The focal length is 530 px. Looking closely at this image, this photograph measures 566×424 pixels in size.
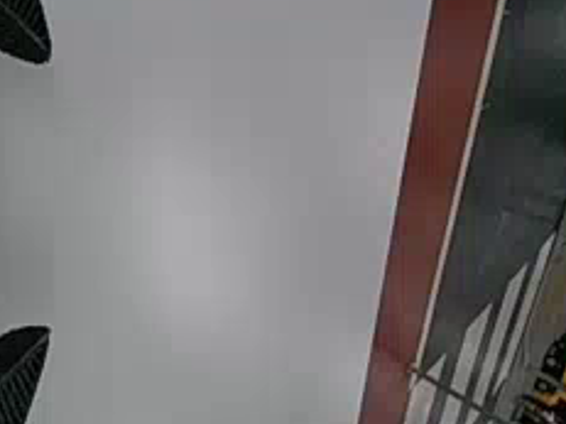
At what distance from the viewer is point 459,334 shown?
171.46 inches

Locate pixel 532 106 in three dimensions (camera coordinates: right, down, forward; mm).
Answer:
(1722, -731, 3701)

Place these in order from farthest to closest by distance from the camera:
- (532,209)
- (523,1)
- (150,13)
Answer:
(532,209) > (523,1) > (150,13)

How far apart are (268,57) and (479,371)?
5.732 meters

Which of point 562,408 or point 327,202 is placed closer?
point 327,202

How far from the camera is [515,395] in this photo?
25.350 ft

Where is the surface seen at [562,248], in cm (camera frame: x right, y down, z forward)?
(347.7, 45.3, 675.8)

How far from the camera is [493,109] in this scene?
122.97 inches

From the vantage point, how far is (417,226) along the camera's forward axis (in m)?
2.867

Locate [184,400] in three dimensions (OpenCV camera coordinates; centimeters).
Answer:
(-7.9, 15.1, 42.5)

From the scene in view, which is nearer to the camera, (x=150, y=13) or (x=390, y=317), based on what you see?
(x=150, y=13)

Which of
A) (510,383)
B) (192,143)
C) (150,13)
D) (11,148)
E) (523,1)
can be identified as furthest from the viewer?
(510,383)

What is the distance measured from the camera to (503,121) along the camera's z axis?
3.324 metres

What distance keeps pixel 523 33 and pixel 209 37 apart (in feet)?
10.619

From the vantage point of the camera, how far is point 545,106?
395.7cm

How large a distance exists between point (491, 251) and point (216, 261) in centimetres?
417.8

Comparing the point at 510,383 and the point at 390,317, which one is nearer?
the point at 390,317

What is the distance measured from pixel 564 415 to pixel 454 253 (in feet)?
23.131

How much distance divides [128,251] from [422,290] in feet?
10.340

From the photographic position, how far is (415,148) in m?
2.512

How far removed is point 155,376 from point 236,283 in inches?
3.60

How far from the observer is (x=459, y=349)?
4.530 metres

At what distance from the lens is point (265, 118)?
14.84 inches
